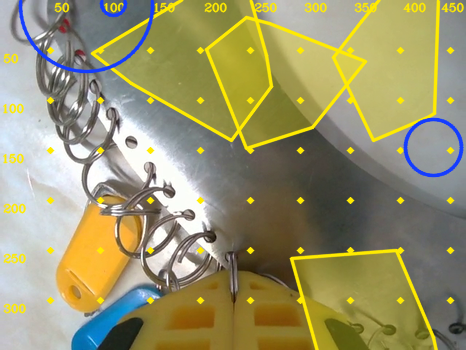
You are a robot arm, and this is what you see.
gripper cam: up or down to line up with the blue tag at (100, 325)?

down

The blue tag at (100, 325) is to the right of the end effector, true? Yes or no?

no

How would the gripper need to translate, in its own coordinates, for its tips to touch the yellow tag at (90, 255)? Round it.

left 2 inches, up 0 inches, forward 0 inches

